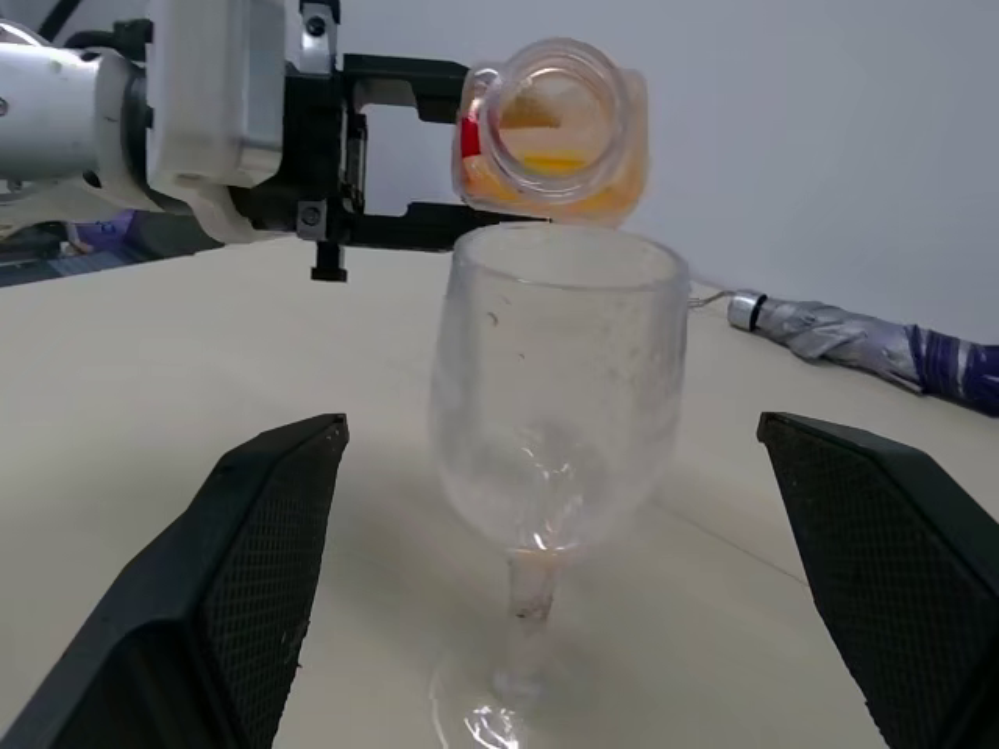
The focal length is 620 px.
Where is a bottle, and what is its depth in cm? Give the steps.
Position in the image: (553, 120)
Edge pixels: (459, 113), (646, 144)
Size in pixels = √((646 − 459)² + (144 − 113)²) = 190 px
Physical size ≈ 5.6 cm
Depth = focal length × physical size ÷ size in pixels = 620 × 5.6 ÷ 190 = 18.3 cm
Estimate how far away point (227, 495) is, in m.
0.07
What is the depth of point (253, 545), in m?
0.07
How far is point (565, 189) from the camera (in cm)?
18.0
